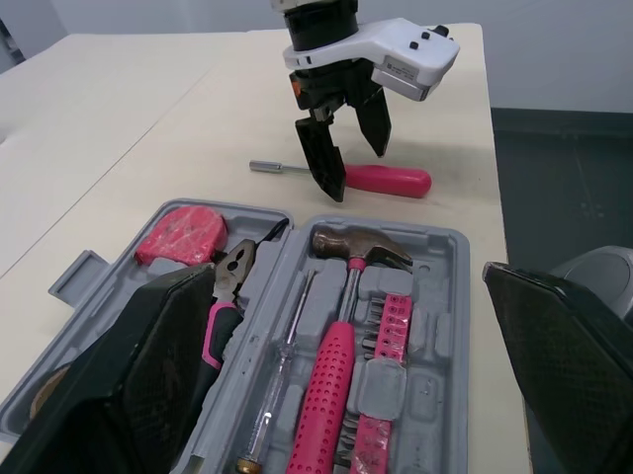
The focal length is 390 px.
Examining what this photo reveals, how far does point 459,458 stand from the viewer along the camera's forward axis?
177mm

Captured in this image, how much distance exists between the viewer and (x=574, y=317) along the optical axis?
0.221ft

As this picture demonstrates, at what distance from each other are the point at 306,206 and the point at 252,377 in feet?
0.521

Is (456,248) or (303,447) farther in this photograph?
(456,248)

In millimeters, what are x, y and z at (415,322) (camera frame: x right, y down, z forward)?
(56, 49, 230)

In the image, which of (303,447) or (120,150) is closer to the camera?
(303,447)

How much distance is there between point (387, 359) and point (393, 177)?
0.167 metres

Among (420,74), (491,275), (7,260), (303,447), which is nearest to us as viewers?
(491,275)

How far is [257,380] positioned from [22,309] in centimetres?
19.5

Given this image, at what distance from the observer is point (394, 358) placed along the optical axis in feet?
0.701

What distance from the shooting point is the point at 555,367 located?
7.2 centimetres

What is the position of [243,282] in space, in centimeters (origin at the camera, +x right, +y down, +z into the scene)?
(-5.4, 3.0, 26.7)

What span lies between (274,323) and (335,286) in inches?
1.82

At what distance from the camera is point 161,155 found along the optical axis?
1.353 ft

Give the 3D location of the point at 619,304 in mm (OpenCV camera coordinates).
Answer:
(228, 49, 296)

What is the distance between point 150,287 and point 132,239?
274 millimetres

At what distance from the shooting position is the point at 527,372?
0.083m

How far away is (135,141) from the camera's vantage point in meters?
0.440

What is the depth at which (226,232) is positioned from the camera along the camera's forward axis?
0.310 meters

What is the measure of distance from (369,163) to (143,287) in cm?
31.4

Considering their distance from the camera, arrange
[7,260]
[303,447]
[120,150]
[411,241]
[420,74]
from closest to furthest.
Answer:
[303,447], [420,74], [411,241], [7,260], [120,150]

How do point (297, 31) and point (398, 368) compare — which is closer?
point (398, 368)

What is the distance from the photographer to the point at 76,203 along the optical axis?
1.203 feet
